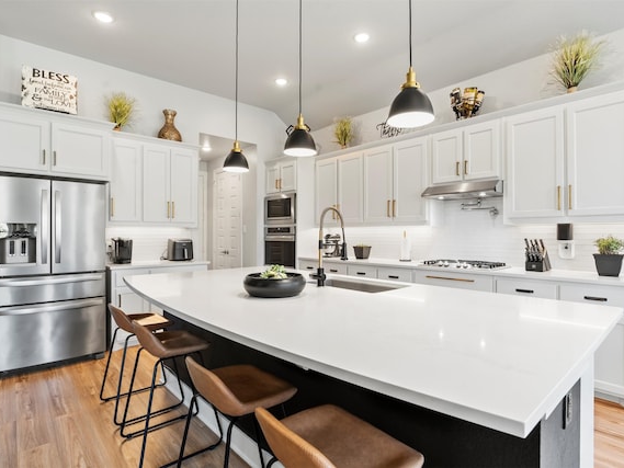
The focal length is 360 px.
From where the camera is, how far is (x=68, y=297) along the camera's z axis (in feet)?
11.2

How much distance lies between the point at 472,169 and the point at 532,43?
1.22 m

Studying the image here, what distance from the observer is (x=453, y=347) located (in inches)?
42.0

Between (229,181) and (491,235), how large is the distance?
4.30 m

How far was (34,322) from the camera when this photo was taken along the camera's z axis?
127 inches

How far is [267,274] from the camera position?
1.97 meters

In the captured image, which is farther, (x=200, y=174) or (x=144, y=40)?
(x=200, y=174)

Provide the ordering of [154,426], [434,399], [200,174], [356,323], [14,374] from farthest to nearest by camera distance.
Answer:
[200,174]
[14,374]
[154,426]
[356,323]
[434,399]

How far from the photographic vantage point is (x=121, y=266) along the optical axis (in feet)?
12.5

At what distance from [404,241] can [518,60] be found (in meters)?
2.15

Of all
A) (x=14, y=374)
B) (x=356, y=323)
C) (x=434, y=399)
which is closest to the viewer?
(x=434, y=399)

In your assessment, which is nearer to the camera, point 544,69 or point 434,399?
point 434,399

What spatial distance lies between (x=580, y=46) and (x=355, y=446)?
3384mm

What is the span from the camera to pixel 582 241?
314cm

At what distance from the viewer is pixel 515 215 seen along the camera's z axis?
325cm

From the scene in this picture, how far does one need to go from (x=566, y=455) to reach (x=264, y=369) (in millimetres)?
1294

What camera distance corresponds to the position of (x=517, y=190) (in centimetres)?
324

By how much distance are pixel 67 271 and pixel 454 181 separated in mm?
3882

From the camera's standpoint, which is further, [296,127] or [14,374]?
[14,374]

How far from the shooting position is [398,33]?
3504mm

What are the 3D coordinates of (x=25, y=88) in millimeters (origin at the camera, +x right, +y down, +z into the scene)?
(-2681, -1366, 3357)

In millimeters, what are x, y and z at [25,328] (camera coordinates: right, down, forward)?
(-2537, 836, 3176)

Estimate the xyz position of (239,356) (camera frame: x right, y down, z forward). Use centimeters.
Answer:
(-41, 70, 206)
